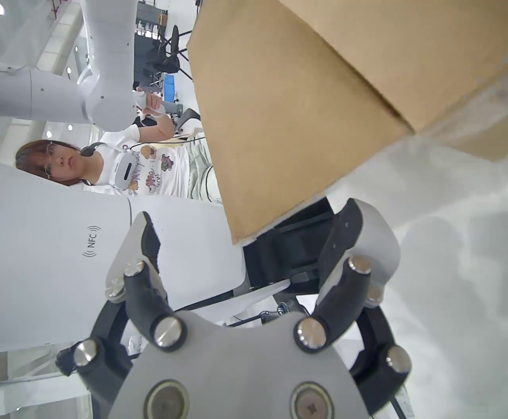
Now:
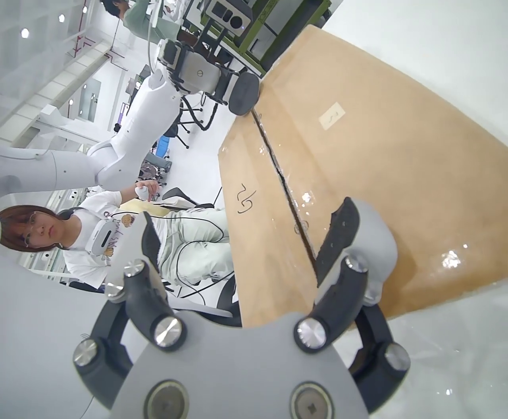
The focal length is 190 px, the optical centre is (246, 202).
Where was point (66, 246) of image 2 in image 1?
[93, 183]
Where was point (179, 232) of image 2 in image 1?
[201, 155]
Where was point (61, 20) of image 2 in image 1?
out of view
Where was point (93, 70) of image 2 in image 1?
[78, 27]
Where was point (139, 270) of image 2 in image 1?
on the gripper
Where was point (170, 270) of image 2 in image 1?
[200, 195]
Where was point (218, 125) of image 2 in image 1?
hidden
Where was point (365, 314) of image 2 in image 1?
on the gripper
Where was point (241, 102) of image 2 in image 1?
out of view
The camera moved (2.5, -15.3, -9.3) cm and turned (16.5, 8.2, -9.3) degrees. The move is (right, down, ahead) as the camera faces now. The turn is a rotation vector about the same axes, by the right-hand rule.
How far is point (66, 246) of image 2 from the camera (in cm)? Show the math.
Match in image 1: (93, 183)
Lens distortion: too large to triangulate
Depth: about 75.3 cm
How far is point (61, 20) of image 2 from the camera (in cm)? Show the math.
Match in image 1: out of view, so can't triangulate
Depth: about 352.8 cm
